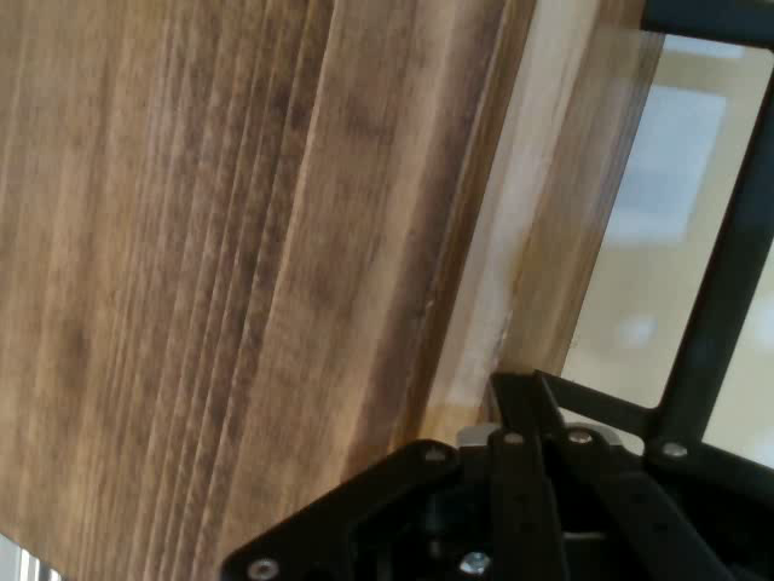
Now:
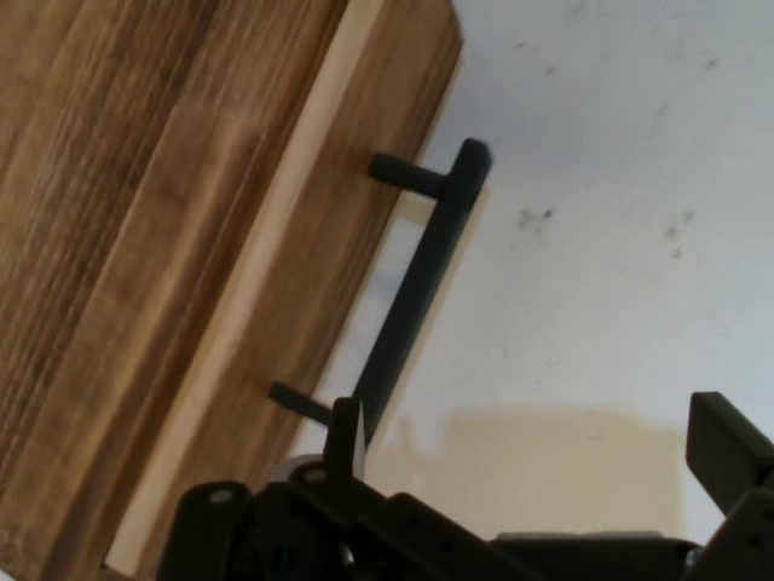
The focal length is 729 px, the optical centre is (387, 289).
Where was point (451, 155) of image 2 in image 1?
out of view
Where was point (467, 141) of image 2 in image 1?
out of view
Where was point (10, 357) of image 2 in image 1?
[175, 402]
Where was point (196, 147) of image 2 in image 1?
[391, 38]
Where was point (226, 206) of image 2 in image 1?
[463, 130]
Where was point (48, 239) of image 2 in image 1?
[190, 224]
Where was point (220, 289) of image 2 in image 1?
[466, 266]
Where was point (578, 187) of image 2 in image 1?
out of view
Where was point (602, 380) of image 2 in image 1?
out of view
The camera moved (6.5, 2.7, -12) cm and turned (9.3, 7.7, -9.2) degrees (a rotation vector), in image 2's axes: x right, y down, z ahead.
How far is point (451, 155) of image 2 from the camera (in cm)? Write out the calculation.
In image 1: out of view, so can't triangulate
Depth by eye ~ 42.5 cm
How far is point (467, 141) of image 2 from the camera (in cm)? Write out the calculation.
In image 1: out of view, so can't triangulate
Depth by eye ~ 34.6 cm
